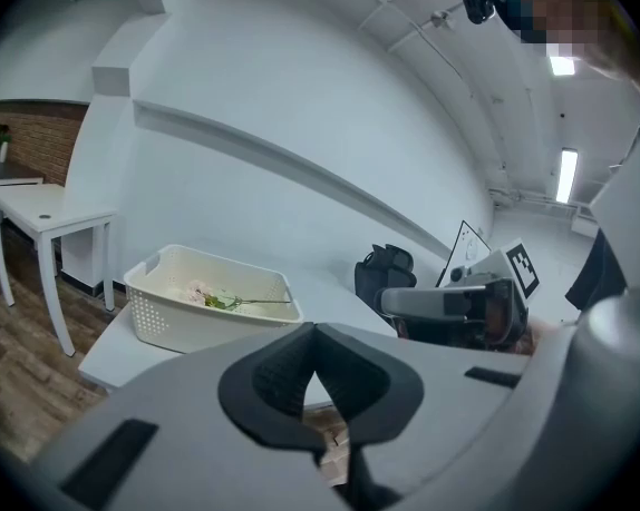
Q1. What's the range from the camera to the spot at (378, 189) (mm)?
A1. 1358 mm

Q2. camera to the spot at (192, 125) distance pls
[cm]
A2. 77.2 cm

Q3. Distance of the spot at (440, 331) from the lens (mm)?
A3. 132 mm

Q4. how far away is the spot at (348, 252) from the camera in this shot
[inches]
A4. 62.4 in

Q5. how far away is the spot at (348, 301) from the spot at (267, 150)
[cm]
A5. 113.9 cm

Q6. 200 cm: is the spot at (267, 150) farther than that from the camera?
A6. No

